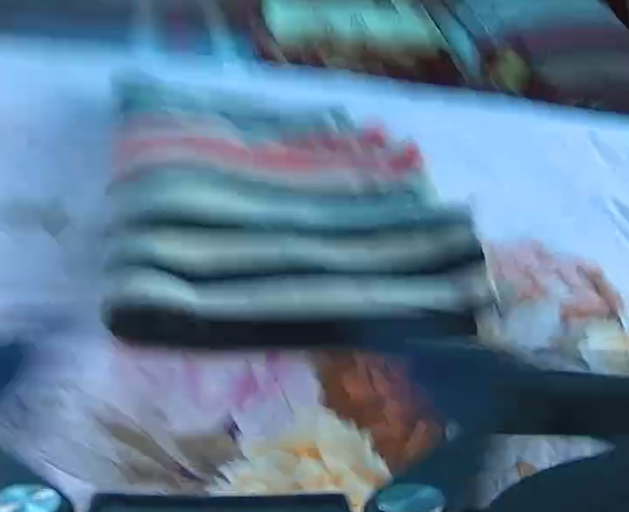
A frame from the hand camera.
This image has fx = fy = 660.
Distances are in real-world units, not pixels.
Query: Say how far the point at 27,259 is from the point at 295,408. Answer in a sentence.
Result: From the point at 27,259 to the point at 295,408 it is 7.3 inches.
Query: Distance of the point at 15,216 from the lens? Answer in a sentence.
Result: The estimated depth of the point at 15,216 from the camera is 15.4 inches.
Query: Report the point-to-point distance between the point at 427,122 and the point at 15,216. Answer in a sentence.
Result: A string stretched from the point at 427,122 to the point at 15,216 would measure 16.7 inches.
